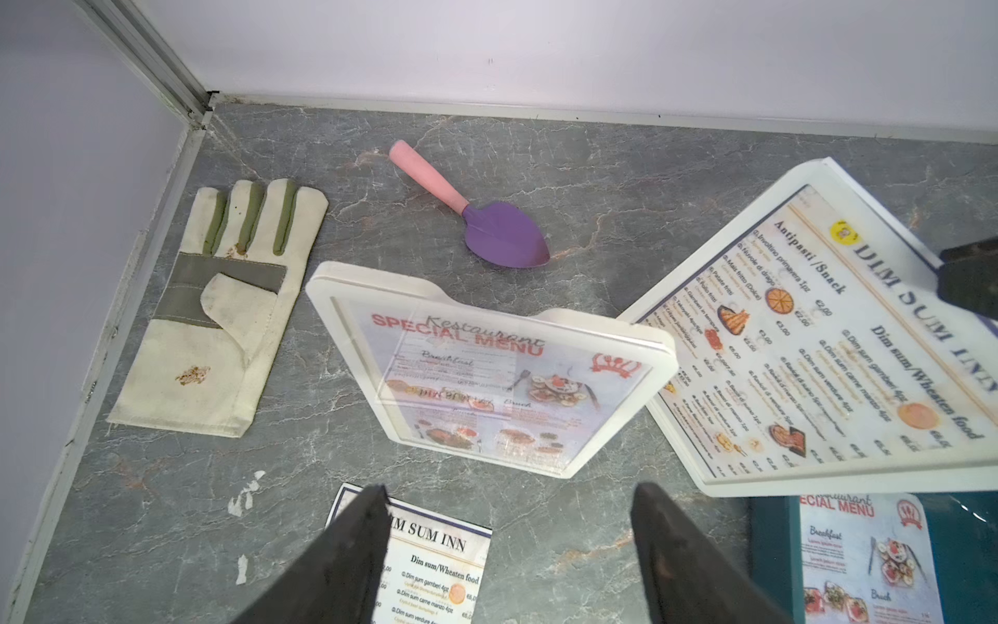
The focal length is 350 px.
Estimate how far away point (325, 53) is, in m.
0.432
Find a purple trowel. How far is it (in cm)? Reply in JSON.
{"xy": [504, 237], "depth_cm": 39.3}
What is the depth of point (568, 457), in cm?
27.2
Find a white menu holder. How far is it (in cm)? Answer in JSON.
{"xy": [500, 388], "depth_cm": 20.1}
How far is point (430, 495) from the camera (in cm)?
31.6
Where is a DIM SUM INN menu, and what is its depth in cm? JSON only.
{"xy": [438, 549], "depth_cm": 30.2}
